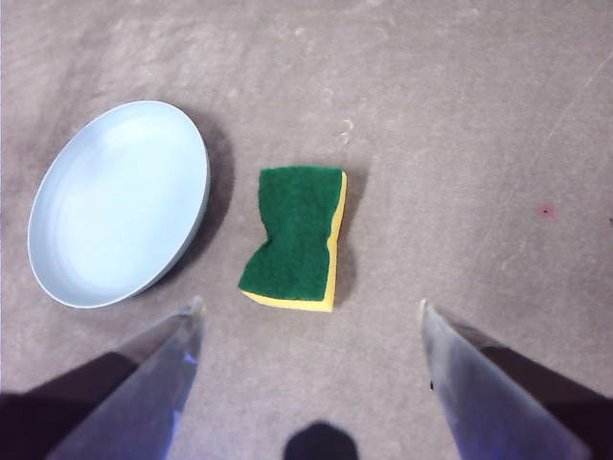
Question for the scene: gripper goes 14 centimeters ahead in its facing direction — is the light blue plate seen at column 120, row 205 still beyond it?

yes

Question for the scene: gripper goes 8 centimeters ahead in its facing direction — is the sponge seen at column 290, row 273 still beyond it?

yes

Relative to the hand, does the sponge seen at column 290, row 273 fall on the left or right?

left

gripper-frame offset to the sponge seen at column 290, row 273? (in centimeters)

1.6 centimeters left, 6.3 centimeters down and 14.9 centimeters forward

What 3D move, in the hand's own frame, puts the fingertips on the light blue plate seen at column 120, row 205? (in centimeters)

18.3 centimeters left, 5.6 centimeters down and 27.6 centimeters forward

